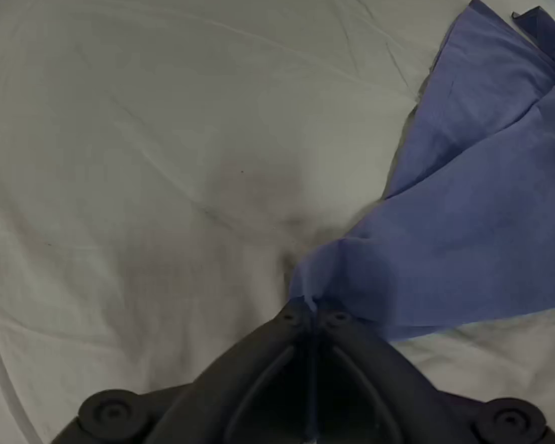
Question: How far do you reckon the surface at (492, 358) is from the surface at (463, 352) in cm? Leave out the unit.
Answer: 2

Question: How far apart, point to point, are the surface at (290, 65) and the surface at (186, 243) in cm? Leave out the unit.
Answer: 13

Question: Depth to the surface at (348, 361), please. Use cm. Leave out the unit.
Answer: 8

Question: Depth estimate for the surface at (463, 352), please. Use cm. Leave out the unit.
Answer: 11

